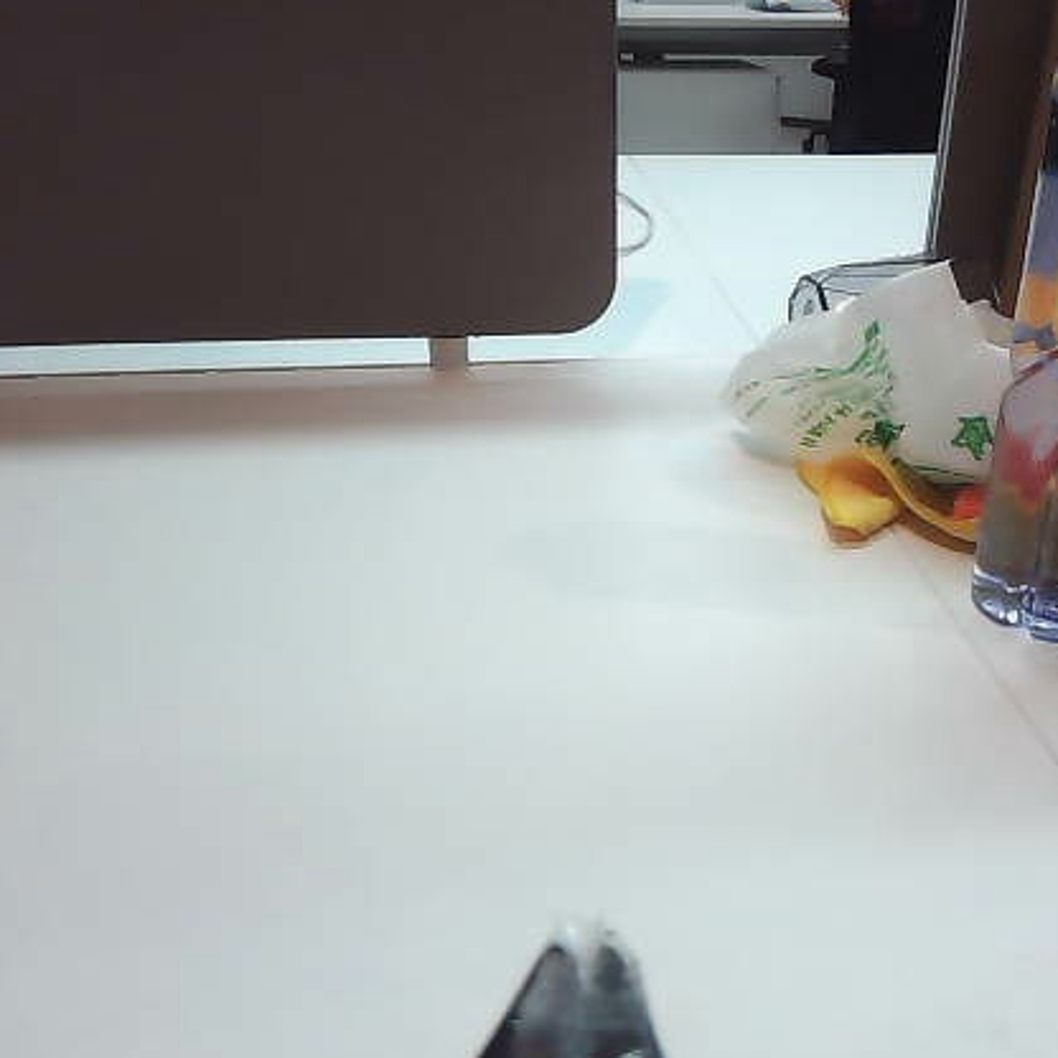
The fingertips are 167 millimetres off the work surface.
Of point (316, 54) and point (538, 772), point (538, 772) is lower.
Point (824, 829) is 0 millimetres above the work surface.
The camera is 244 millimetres above the work surface.
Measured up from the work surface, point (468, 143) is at 137 millimetres.
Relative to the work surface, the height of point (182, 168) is 123 millimetres.
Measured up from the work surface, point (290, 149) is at 133 millimetres.
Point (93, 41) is 185 millimetres above the work surface.
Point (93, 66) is 173 millimetres above the work surface.
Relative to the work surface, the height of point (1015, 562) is 28 millimetres.
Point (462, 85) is 167 millimetres above the work surface.
